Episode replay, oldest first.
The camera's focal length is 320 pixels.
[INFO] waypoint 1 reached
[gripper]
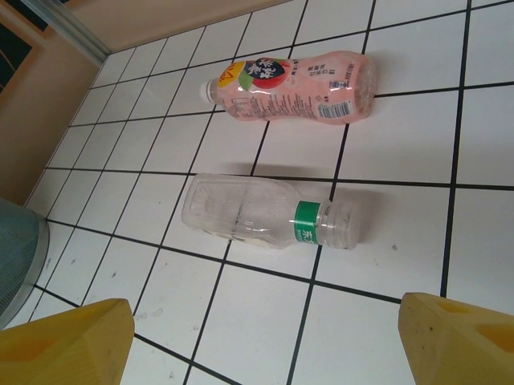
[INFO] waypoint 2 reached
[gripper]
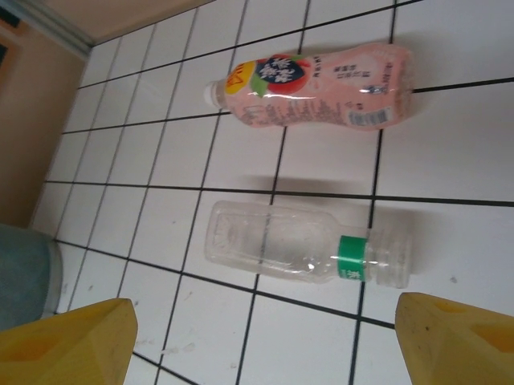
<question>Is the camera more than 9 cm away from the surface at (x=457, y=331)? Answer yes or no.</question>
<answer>no</answer>
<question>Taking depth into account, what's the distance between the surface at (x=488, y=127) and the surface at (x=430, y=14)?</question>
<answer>roughly 12.9 cm</answer>
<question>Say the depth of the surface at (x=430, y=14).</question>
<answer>Somewhere near 29.3 cm.</answer>
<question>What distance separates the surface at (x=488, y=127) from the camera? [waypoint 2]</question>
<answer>The camera is 24.2 cm from the surface at (x=488, y=127).</answer>
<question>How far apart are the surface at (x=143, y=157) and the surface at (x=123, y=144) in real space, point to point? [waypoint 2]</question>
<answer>~6.4 cm</answer>
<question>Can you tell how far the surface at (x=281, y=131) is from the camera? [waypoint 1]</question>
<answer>About 37.1 cm from the camera.</answer>
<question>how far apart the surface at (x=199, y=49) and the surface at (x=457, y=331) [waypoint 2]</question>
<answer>The distance is about 48.5 cm.</answer>
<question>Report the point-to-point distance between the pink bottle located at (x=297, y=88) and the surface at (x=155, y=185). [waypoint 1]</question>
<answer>Approximately 24.1 cm.</answer>
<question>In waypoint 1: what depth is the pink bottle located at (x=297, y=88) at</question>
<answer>That's 31.4 cm.</answer>
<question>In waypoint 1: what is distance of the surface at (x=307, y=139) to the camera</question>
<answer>About 34.8 cm.</answer>
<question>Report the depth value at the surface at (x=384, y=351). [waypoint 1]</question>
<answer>The camera is 23.1 cm from the surface at (x=384, y=351).</answer>
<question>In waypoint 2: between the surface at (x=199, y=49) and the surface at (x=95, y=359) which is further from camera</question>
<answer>That would be the surface at (x=199, y=49).</answer>
